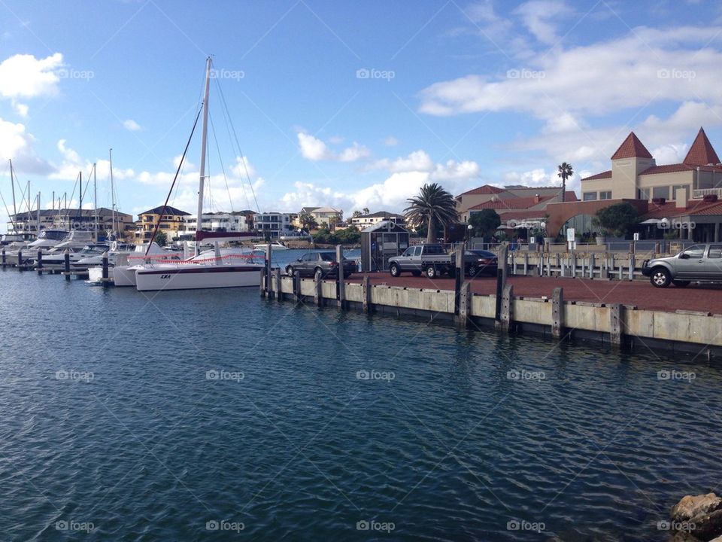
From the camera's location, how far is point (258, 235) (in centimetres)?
4894

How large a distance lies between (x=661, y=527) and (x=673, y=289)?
61.2 feet

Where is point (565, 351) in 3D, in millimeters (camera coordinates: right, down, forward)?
(6701, 2653, 20156)

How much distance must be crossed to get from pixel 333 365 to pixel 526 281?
16074 mm

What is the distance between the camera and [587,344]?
20812 millimetres

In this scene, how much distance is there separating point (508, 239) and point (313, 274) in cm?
4205

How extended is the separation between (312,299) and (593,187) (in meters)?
48.3

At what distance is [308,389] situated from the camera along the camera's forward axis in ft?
55.6

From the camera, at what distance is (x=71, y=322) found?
100 ft

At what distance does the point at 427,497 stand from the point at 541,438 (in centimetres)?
358

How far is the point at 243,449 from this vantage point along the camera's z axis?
12523 millimetres

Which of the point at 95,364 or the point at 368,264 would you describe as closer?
the point at 95,364

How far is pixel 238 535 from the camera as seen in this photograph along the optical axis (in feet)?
30.2

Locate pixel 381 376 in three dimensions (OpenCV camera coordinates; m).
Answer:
(0.61, 3.11, 18.09)

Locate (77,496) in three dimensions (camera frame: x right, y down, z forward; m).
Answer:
(-4.86, 3.86, 10.53)

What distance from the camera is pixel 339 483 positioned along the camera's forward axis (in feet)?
35.8

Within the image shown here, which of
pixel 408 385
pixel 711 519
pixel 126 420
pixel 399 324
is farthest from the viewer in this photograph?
pixel 399 324

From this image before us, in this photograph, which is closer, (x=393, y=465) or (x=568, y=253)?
(x=393, y=465)

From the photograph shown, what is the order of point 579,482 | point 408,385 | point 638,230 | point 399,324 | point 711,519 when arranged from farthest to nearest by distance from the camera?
point 638,230
point 399,324
point 408,385
point 579,482
point 711,519

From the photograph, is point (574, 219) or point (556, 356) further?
point (574, 219)

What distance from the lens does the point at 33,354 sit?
874 inches

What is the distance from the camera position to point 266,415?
14.6 meters

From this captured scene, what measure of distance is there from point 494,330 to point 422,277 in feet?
37.8
